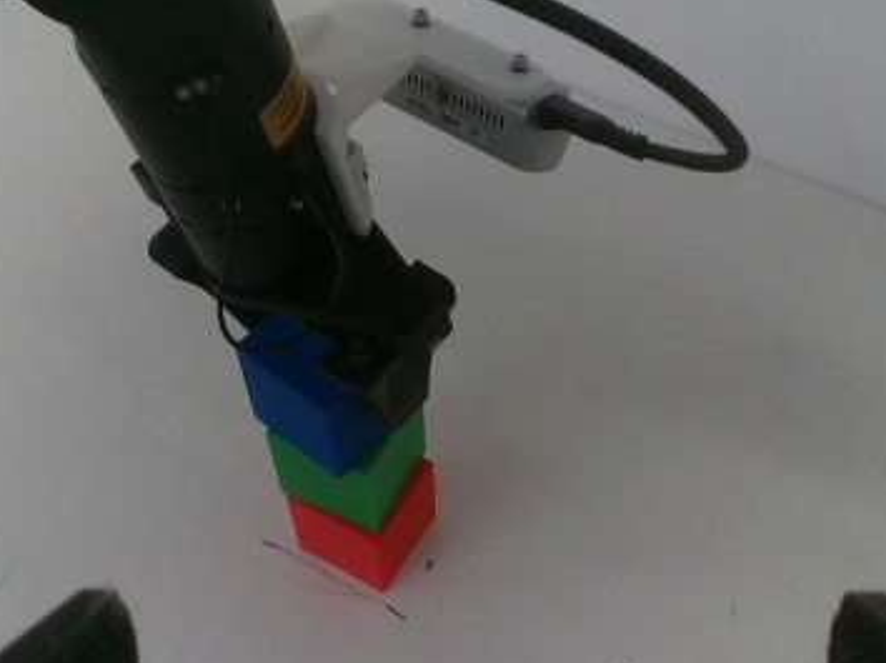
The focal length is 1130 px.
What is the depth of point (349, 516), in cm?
50.0
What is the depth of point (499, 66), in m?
0.376
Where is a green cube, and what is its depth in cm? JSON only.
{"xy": [359, 494], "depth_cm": 47.8}
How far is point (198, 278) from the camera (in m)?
0.388
